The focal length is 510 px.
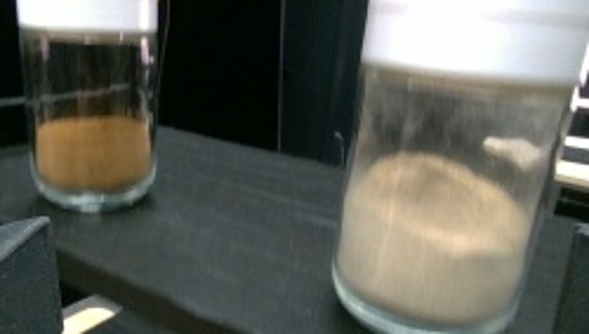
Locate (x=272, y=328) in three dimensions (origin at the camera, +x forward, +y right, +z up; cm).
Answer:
(15.1, -0.7, -4.8)

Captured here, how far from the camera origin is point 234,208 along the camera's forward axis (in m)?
0.246

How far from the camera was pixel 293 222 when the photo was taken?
236mm

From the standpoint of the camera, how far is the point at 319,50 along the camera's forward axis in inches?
61.31

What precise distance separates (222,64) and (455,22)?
1179 mm

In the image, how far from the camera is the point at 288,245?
21.0 cm

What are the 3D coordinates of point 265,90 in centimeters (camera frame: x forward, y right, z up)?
(127.4, -7.5, 18.6)

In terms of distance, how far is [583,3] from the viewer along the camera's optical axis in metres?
0.128

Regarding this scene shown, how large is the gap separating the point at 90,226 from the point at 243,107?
3.588 feet

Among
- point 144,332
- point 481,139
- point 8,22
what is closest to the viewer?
point 481,139

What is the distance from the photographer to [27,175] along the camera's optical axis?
260 millimetres

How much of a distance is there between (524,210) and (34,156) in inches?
7.60

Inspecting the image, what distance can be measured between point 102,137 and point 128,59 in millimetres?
34

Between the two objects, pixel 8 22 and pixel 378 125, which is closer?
pixel 378 125

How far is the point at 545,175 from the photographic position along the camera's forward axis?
0.143 meters

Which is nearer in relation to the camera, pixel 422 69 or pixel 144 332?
pixel 422 69

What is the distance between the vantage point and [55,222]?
208mm

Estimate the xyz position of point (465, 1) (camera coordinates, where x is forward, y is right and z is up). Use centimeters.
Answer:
(12.6, 4.0, 3.9)

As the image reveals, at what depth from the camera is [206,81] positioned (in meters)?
1.287

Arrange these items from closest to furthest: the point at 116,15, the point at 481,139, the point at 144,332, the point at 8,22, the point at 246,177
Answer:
the point at 481,139
the point at 116,15
the point at 246,177
the point at 144,332
the point at 8,22

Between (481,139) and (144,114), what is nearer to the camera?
(481,139)

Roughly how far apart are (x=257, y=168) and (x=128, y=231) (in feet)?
0.399

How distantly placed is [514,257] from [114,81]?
0.160m
